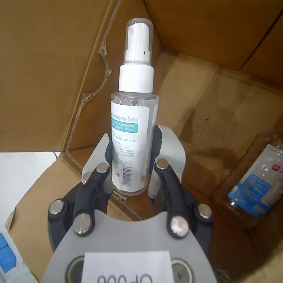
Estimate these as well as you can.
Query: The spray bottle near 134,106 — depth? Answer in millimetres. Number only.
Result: 87
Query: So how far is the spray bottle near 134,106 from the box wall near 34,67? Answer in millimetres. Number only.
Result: 101
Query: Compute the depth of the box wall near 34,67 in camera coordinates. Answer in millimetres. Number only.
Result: 102
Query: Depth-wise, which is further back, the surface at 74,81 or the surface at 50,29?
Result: surface at 74,81
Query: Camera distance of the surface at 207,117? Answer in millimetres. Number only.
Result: 238
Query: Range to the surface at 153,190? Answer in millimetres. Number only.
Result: 88
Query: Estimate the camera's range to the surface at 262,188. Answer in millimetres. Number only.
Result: 164
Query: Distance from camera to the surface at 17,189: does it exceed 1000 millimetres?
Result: yep
